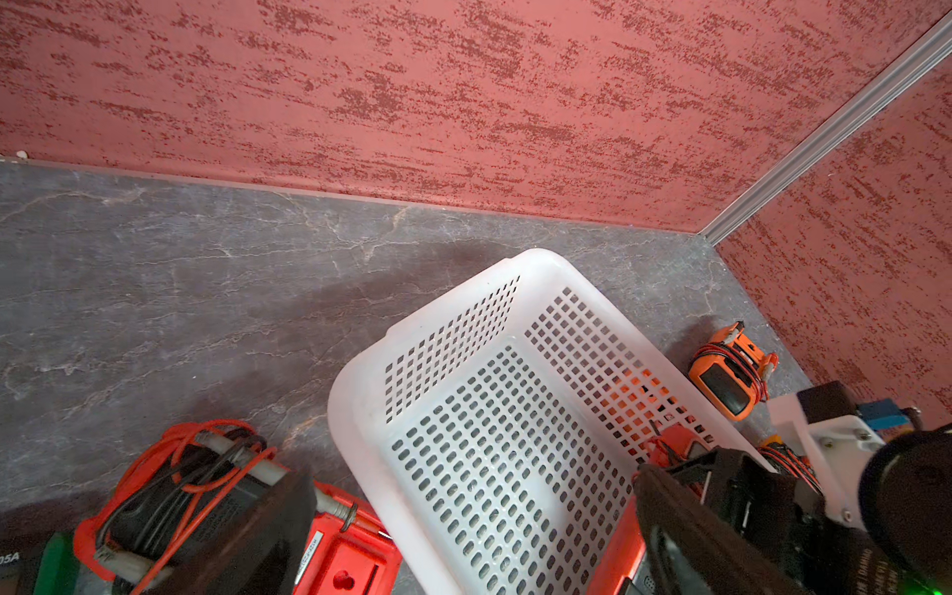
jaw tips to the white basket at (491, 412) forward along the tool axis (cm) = 19.0
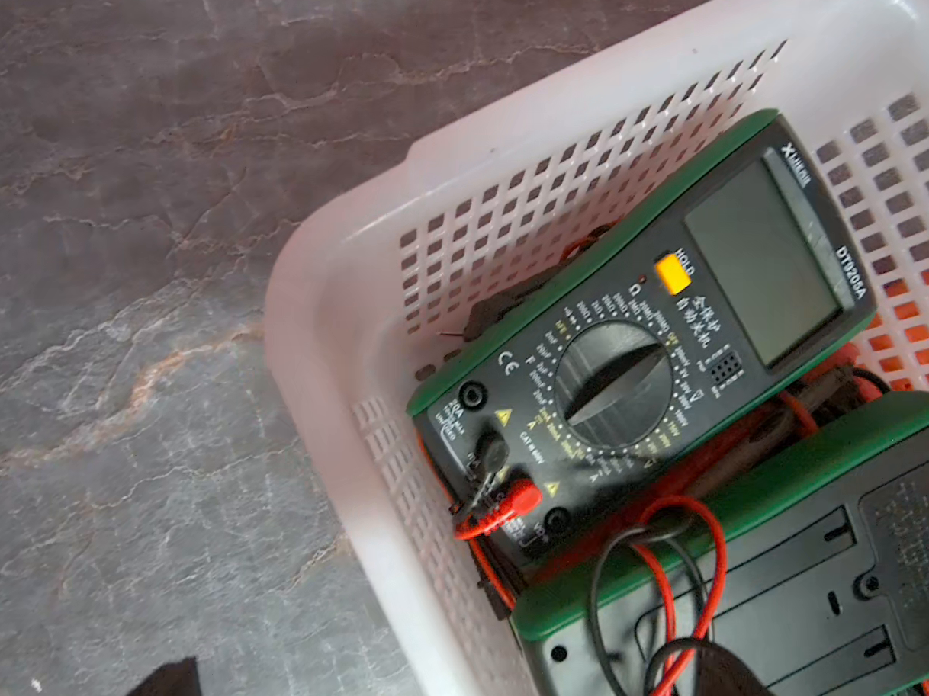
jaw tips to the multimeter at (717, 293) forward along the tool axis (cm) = 11.6
